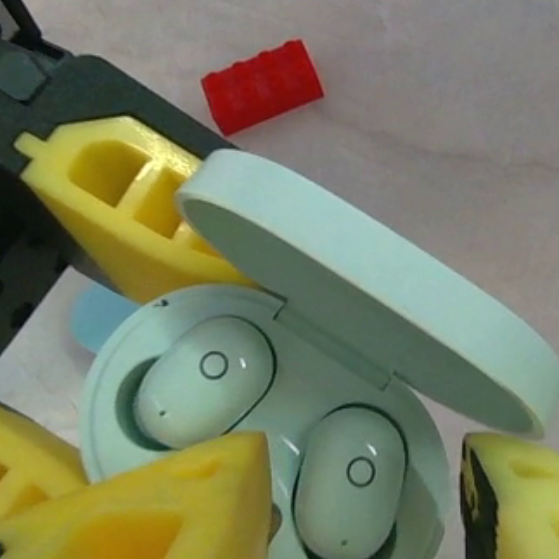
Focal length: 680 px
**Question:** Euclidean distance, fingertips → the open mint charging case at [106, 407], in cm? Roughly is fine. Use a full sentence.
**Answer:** From the end effector fingertips to the open mint charging case at [106, 407] it is 4 centimeters.

